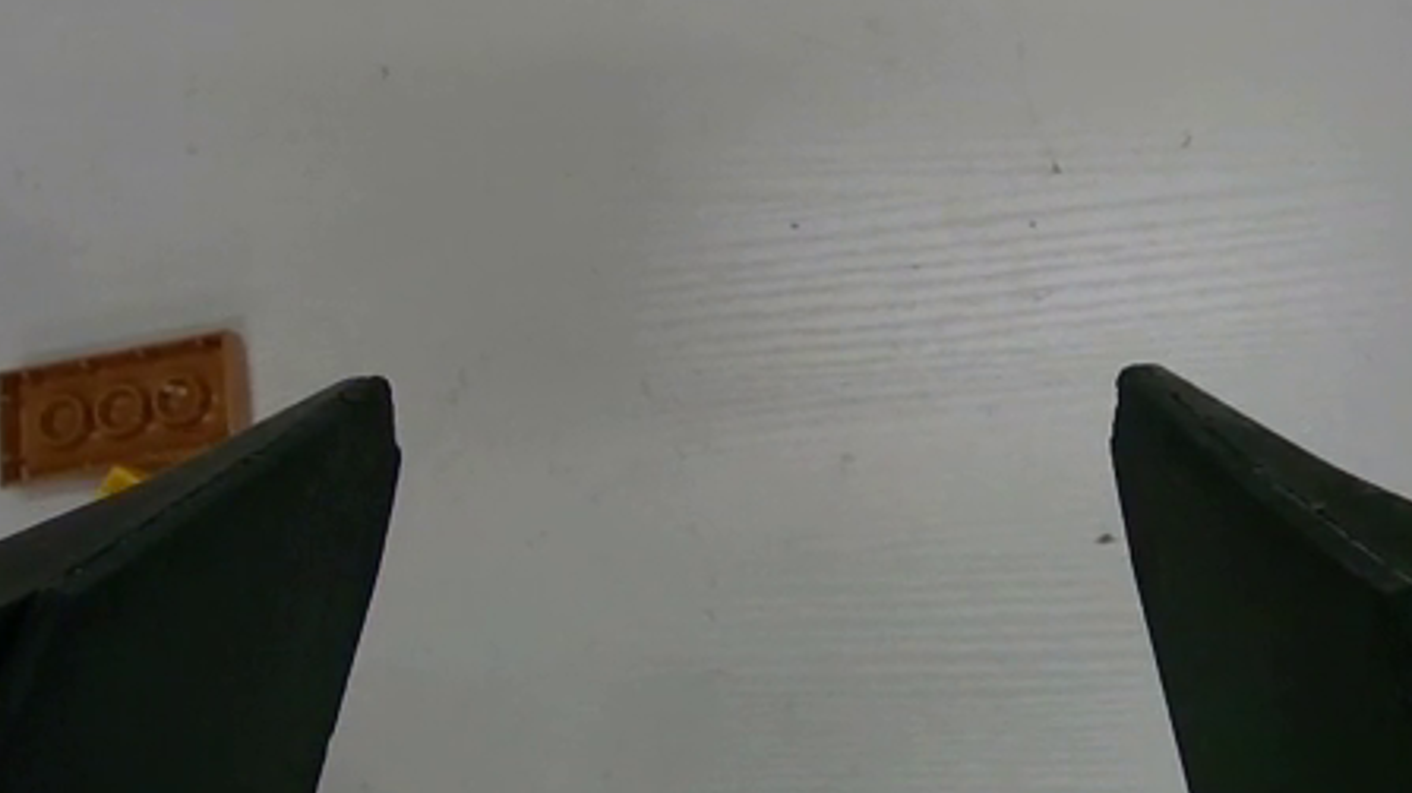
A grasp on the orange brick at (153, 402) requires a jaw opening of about 3.2 cm.
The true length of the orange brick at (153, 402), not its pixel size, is 6.8 cm.
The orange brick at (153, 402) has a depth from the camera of 33.1 cm.
